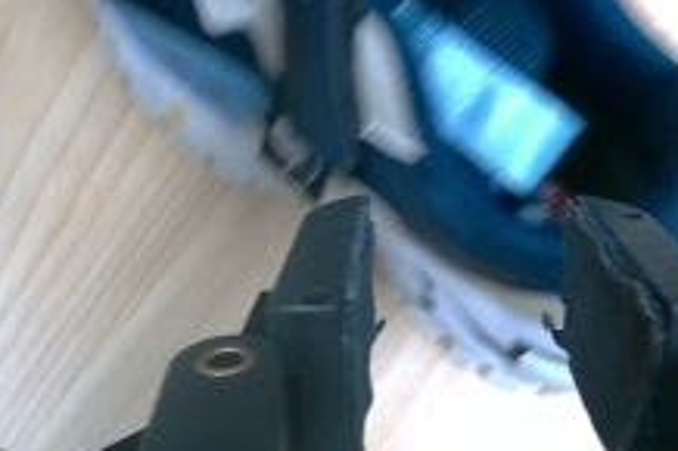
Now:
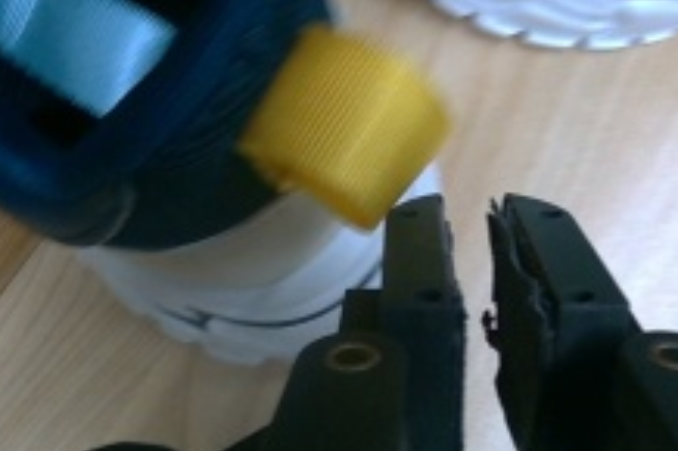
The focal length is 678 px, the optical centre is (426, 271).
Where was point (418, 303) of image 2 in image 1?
on the gripper
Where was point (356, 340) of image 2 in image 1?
on the gripper
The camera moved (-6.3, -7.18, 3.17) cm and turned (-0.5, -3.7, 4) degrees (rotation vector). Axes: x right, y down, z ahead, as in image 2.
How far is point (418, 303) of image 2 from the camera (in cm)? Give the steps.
Match in image 1: it moves with the camera, so can't triangulate
Depth by eye ≈ 8.4 cm
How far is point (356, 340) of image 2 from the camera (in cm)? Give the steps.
Match in image 1: it moves with the camera, so can't triangulate
Depth by eye ≈ 7.8 cm
